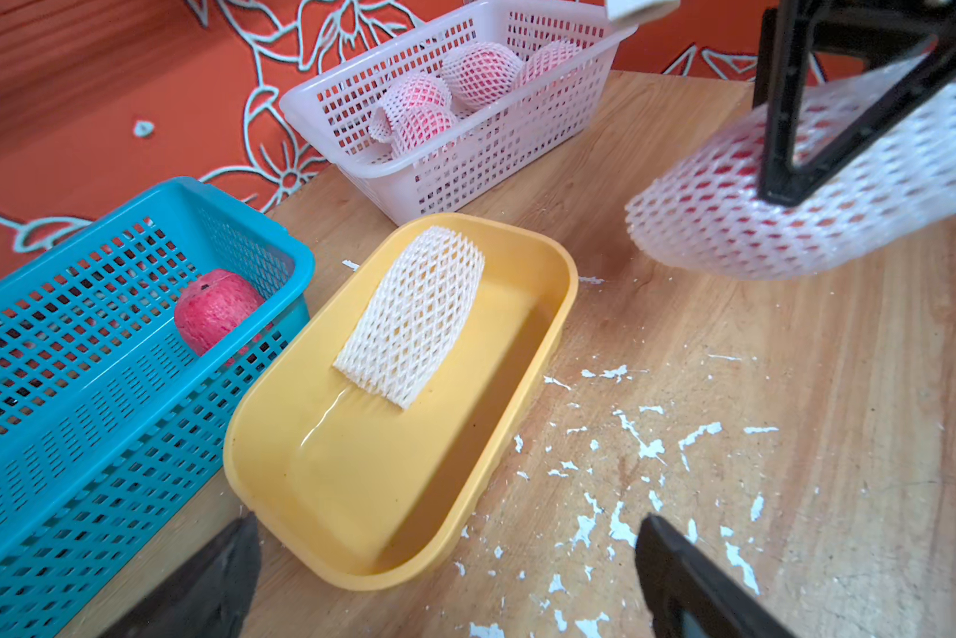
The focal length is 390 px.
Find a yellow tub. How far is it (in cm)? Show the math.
Pixel: (358, 477)
Endpoints: (301, 559), (485, 220)
Span in pixels = sqrt((485 - 301)^2 + (559 - 220)^2) = 386 px
Real span ≈ 24.4 cm
Distance from the camera = focal length * real span / span in pixels = 390 * 24.4 / 386 = 24.7 cm
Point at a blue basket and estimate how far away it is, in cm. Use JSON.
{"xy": [59, 412], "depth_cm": 36.5}
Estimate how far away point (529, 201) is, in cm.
42.5
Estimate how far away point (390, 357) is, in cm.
28.0
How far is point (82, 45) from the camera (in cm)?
36.6
